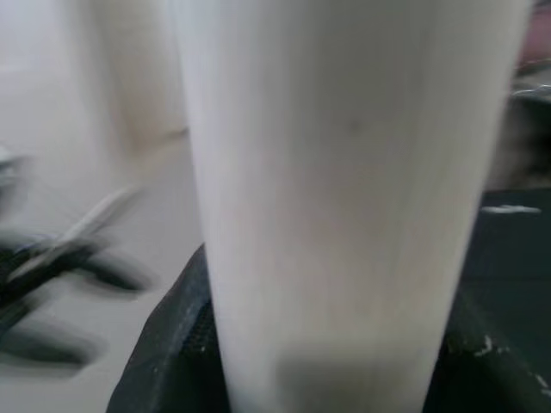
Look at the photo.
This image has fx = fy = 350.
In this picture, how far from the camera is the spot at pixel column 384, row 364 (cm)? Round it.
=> approximately 5cm
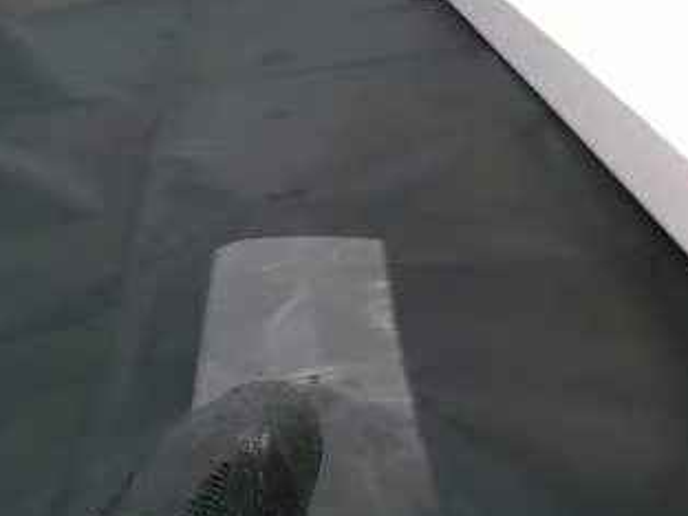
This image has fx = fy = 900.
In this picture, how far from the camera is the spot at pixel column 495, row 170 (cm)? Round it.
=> approximately 36cm
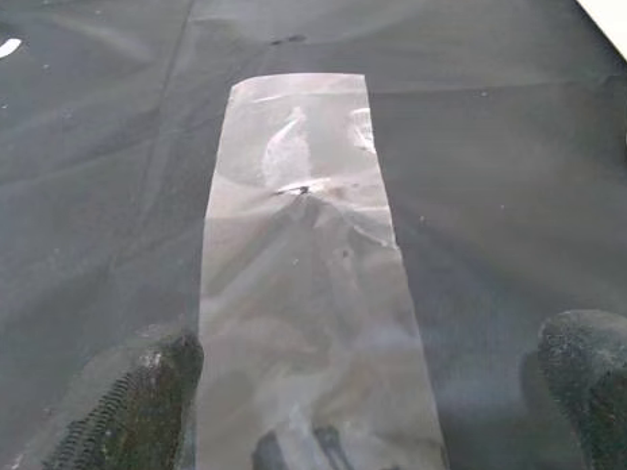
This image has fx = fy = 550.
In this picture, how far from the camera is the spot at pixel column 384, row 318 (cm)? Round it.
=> approximately 15cm
